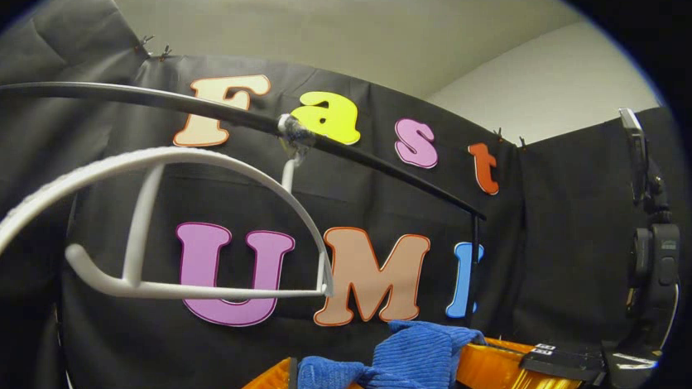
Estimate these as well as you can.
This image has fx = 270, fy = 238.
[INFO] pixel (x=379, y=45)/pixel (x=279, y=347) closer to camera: pixel (x=279, y=347)
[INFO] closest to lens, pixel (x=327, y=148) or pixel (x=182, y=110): pixel (x=182, y=110)
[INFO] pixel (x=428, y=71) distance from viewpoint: 191.4 cm
